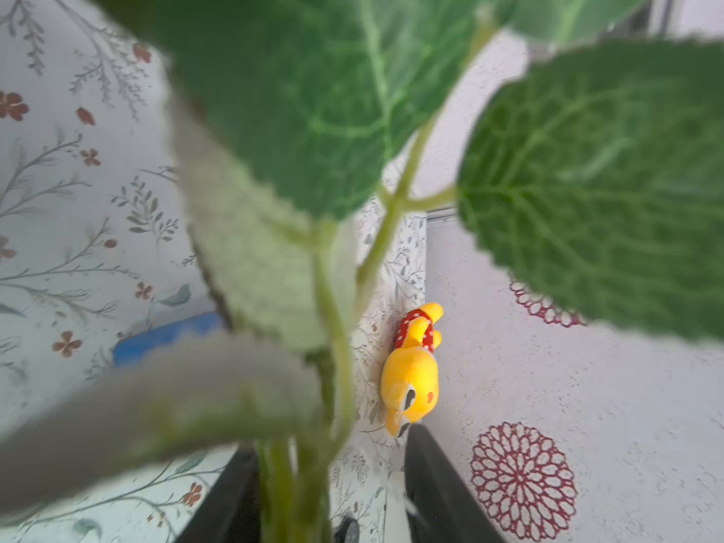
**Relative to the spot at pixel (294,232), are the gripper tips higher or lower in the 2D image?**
lower

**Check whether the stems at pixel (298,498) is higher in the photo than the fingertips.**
no

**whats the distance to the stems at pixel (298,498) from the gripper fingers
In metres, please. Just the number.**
0.034

